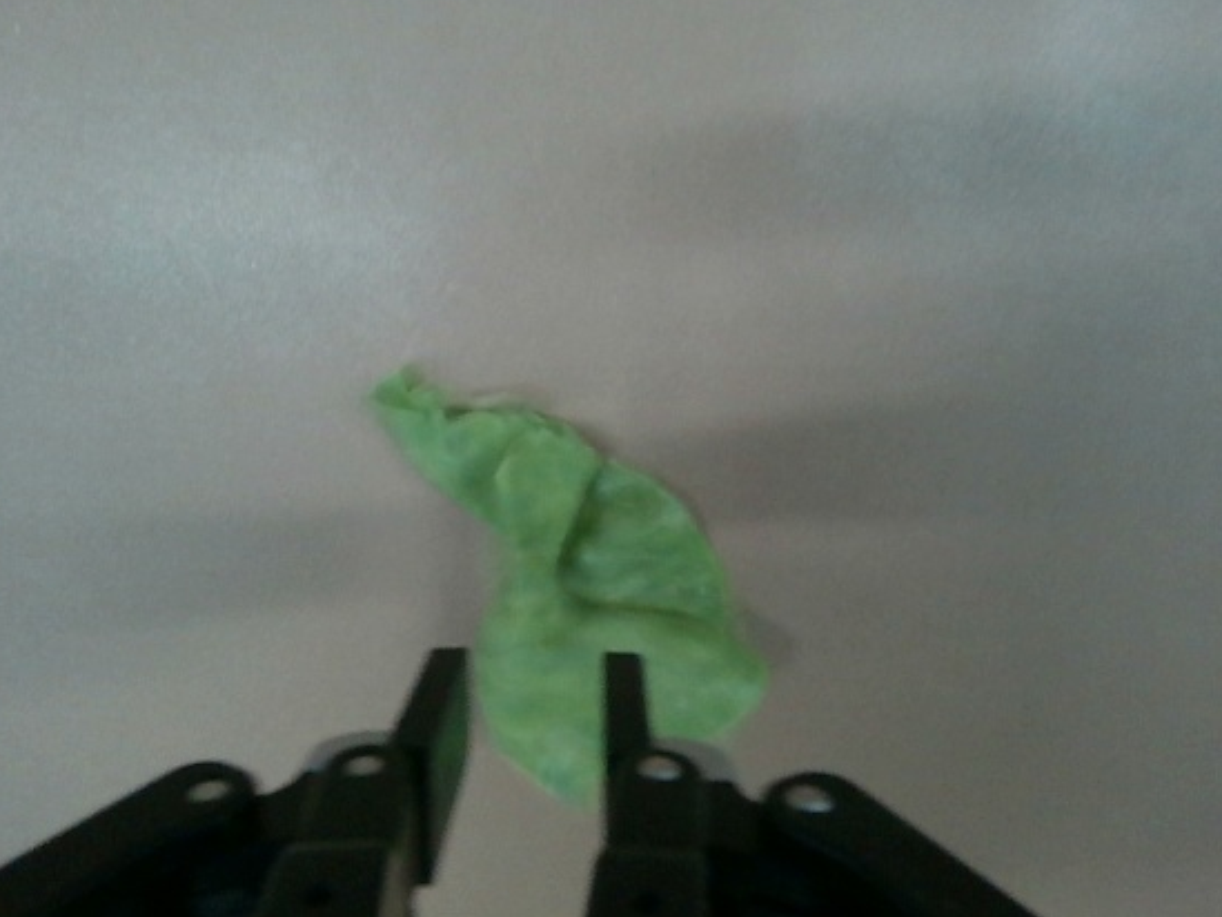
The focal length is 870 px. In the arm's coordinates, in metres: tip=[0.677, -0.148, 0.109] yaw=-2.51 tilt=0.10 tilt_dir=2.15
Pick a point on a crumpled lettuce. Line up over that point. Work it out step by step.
Crumpled lettuce: at (586, 548)
Going straight down, the gripper lands at: (556, 539)
Error right in the picture: about 0.009 m
Error up in the picture: about -0.004 m
Picture right, in the arm's axes = (cos(yaw), sin(yaw)) = (cos(-2.51), sin(-2.51)) = (-0.807, -0.590)
Picture up, in the arm's axes = (-sin(yaw), cos(yaw)) = (0.590, -0.807)
Move = error right * picture right + error up * picture up = 0.009 * (-0.807, -0.590) + (-0.004) * (0.590, -0.807) = (-0.010, -0.002) m
New position = tip + move = (0.677, -0.148) + (-0.010, -0.002) = (0.667, -0.150) m
Distance to move = sqrt((-0.010)^2 + (-0.002)^2) = 0.010 m
Lined up before moving (within 0.02 m)? 0.010 < 0.02, so yes
